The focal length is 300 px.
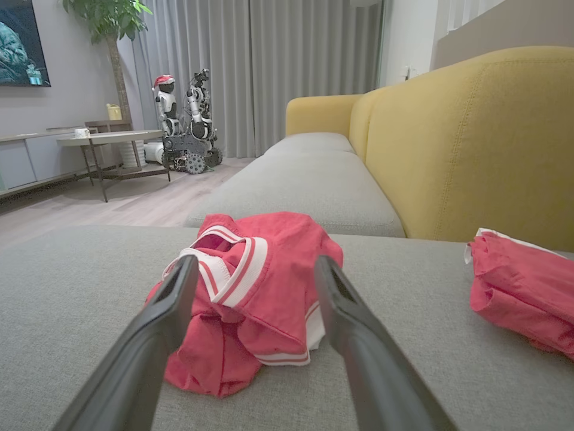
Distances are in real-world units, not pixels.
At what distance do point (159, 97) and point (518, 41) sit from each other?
3504mm

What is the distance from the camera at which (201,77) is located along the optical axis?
292.1 cm

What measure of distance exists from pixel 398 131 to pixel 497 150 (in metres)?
0.404

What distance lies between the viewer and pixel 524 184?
0.570 metres

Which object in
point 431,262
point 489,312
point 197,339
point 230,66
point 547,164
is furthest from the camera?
point 230,66

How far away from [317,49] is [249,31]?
32.43 inches

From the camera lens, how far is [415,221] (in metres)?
0.704

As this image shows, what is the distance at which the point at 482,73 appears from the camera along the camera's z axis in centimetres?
56.5

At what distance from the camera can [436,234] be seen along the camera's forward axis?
64.8 cm

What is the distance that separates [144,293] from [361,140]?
5.443 ft

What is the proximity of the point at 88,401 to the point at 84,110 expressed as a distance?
3.689 meters

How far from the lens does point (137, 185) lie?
2.537 m

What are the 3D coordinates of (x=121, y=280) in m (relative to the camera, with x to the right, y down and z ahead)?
(-0.218, 0.085, 0.362)

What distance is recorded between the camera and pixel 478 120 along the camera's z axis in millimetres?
561

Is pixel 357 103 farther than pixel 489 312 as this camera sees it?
Yes

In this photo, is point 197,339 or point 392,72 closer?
point 197,339

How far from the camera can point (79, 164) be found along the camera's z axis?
243.6 cm

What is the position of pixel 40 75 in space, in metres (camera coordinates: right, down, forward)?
(-2.082, -1.203, 2.315)

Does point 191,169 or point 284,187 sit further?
point 191,169

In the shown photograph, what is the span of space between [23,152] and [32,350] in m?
2.427

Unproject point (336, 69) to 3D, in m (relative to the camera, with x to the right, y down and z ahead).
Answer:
(0.552, -1.644, 3.536)

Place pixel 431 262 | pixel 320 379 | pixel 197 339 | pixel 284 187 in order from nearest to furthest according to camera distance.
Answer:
pixel 197 339 → pixel 320 379 → pixel 431 262 → pixel 284 187

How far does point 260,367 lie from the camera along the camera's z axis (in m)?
0.235
